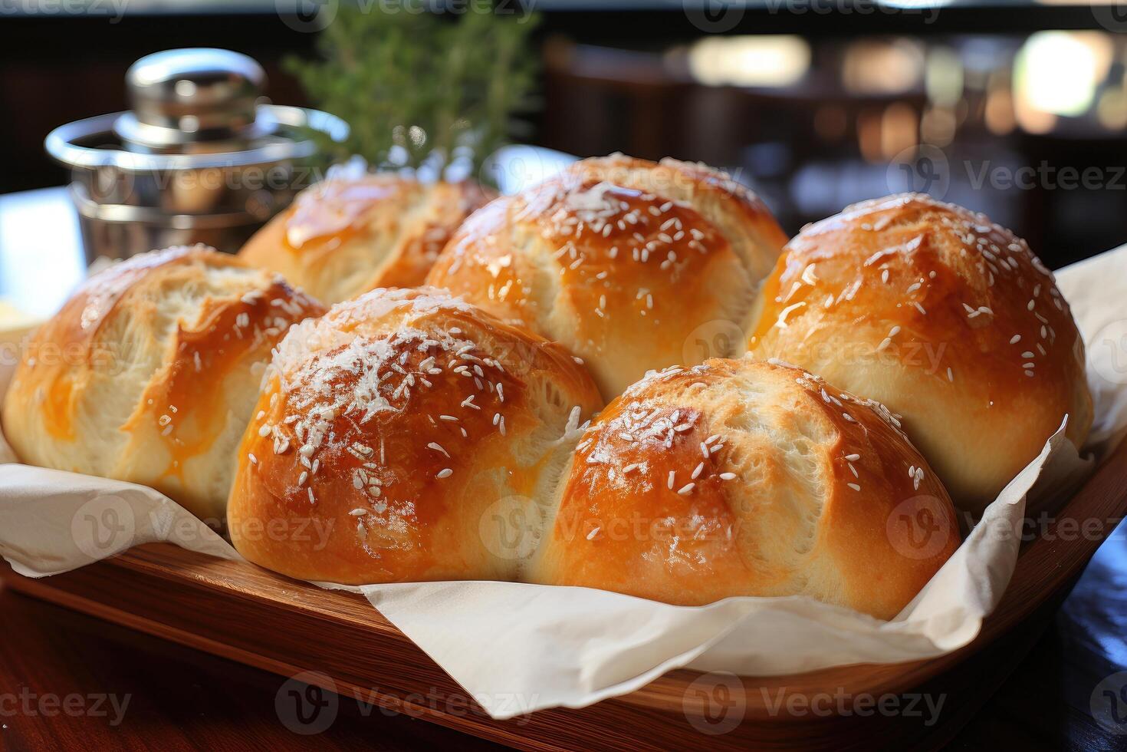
Query: What's the depth to the bread roll at pixel <750, 496>?
Result: 37.2 centimeters
Query: What's the depth to pixel <691, 300>?
Result: 44.0 centimeters
Query: What's the depth to the stainless steel canister at pixel <188, 155>?
Result: 60.3 centimeters
